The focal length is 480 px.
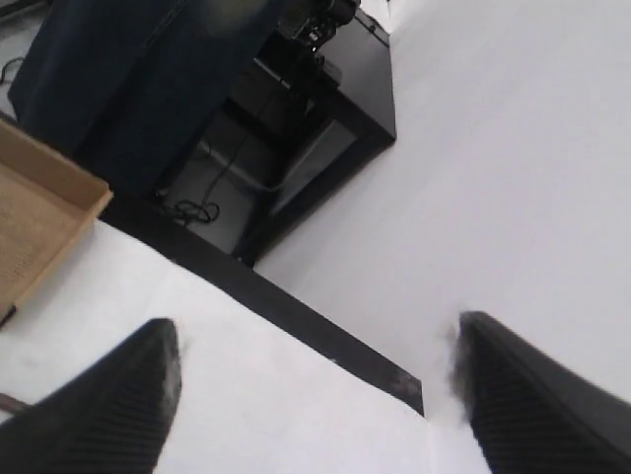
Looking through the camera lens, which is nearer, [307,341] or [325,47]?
[307,341]

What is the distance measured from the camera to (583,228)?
0.603 metres

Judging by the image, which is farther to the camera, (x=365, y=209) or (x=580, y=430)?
(x=365, y=209)

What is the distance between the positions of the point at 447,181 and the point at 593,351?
482 mm

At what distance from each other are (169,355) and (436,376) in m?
0.619

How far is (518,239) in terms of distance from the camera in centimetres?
68.6

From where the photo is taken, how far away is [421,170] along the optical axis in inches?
41.61

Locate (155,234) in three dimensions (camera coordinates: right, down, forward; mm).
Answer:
(-171, 22, 516)

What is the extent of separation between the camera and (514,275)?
0.654 metres

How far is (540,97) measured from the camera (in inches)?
33.11

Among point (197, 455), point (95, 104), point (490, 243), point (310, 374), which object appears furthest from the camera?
point (95, 104)

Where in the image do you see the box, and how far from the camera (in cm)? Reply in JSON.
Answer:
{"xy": [39, 201], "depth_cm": 44.5}

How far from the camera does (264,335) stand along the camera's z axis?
1.735 feet

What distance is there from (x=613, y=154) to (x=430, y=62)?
880 mm

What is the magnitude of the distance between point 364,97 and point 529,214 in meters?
0.718

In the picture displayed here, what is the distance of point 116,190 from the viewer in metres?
0.521

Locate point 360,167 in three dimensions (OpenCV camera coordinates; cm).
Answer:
(12.5, -13.2, 136.5)

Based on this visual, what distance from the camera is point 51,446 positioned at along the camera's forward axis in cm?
6.7
